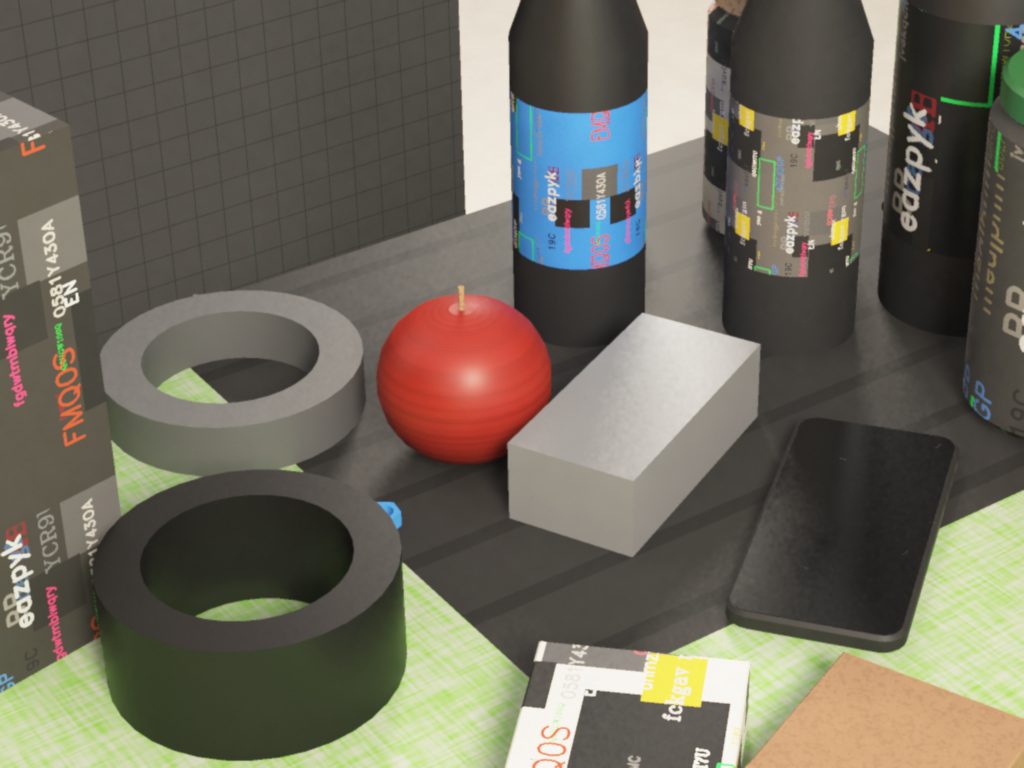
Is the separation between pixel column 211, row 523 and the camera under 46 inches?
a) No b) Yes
b) Yes
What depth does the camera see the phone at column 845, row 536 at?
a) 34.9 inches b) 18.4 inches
a) 34.9 inches
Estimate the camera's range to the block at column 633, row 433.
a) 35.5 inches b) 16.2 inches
a) 35.5 inches
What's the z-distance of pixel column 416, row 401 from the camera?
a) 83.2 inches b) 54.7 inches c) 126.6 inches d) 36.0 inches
d) 36.0 inches
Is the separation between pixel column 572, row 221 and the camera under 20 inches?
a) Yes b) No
b) No
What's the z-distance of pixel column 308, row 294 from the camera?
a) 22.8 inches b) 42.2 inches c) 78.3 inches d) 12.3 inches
b) 42.2 inches
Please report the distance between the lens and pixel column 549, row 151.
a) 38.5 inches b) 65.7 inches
a) 38.5 inches
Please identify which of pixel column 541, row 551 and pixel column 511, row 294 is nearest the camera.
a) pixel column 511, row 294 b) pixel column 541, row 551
b) pixel column 541, row 551
